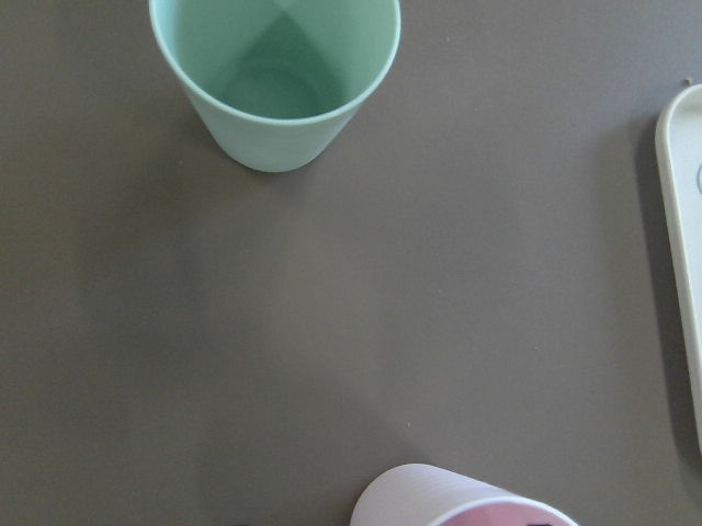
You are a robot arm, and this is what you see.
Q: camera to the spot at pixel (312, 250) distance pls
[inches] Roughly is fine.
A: 9
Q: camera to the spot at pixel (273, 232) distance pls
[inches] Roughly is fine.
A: 9
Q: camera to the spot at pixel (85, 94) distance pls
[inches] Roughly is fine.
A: 9
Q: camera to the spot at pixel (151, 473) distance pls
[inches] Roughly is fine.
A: 8
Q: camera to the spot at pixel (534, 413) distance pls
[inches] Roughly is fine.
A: 10
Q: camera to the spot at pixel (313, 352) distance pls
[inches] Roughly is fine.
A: 9
